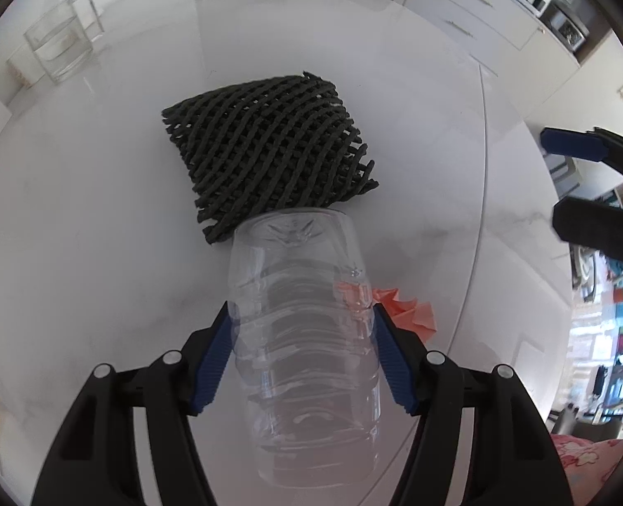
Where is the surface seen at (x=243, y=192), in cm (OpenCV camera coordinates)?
(-3.8, -3.4, 13.7)

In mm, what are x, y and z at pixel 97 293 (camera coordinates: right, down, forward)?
(-147, 29, 130)

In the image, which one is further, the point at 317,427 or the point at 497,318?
the point at 497,318

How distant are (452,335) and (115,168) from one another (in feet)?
0.951

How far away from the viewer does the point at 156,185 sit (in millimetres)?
153

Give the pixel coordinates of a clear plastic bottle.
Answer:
(302, 330)

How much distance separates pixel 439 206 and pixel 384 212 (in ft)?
0.173

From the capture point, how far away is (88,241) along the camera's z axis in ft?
0.444

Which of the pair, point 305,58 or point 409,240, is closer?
point 409,240

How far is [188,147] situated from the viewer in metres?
0.136

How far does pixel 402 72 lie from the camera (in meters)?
0.222

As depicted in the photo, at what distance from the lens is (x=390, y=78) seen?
0.706 feet

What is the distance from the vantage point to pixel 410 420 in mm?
144

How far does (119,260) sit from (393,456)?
0.786 ft

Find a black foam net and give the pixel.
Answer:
(265, 153)

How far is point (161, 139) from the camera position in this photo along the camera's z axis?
16.1cm

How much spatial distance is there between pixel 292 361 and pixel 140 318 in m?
0.107

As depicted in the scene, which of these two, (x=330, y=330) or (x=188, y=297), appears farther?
(x=188, y=297)

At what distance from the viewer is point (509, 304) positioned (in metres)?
0.178
